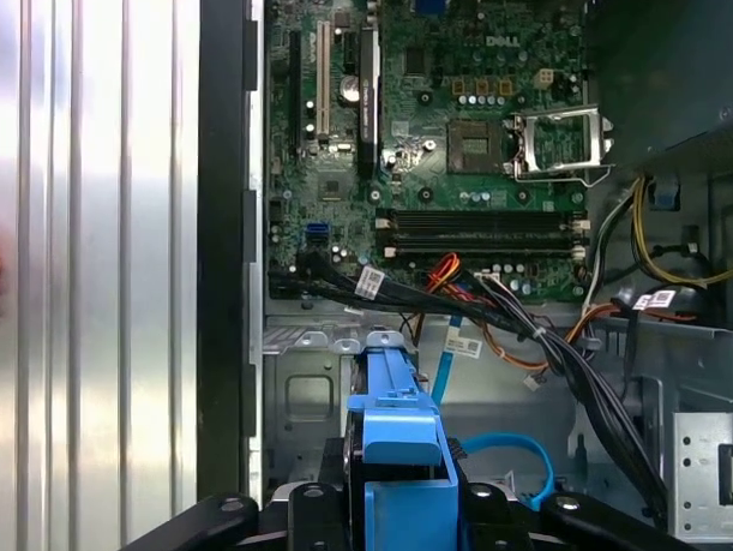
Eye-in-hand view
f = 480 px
1. I want the one farther from the camera, the blue carrier seen at [397, 444] or pixel [564, 129].
A: the blue carrier seen at [397, 444] B: pixel [564, 129]
B: pixel [564, 129]
2. how far away is pixel [730, 448] from the camera in this shot
A: 116 millimeters B: 224 millimeters
B: 224 millimeters
3. What is the distance between the camera and pixel [323, 352]?
A: 373 millimeters B: 209 millimeters
A: 373 millimeters
4. What's the range from the camera to pixel [698, 402]?
A: 252 millimeters B: 66 millimeters C: 129 millimeters D: 490 millimeters
A: 252 millimeters
5. Hey, which is nearer the camera, pixel [666, 485] or pixel [685, 271]?
A: pixel [685, 271] B: pixel [666, 485]
B: pixel [666, 485]
6. what is distance of pixel [497, 381] to the camera
A: 249 millimeters B: 381 millimeters
B: 381 millimeters
